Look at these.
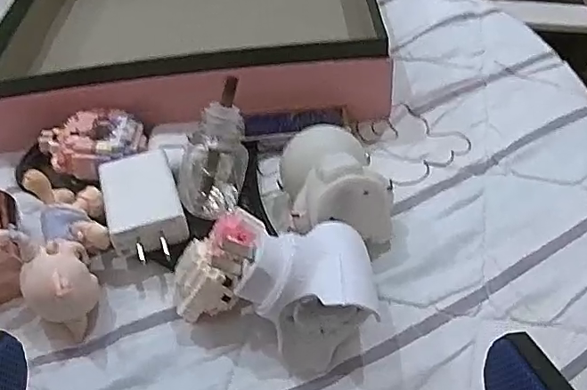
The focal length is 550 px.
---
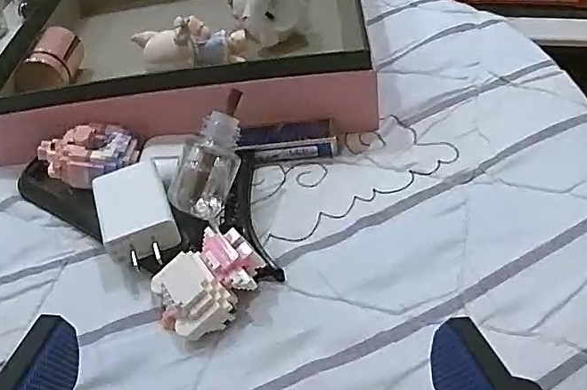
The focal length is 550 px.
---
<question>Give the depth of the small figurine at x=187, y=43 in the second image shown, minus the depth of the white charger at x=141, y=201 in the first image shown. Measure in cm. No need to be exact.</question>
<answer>10</answer>
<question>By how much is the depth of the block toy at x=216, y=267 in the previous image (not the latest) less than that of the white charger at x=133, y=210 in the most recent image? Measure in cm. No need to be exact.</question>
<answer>5</answer>
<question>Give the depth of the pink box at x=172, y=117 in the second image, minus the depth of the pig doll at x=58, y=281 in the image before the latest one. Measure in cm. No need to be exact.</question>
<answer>10</answer>
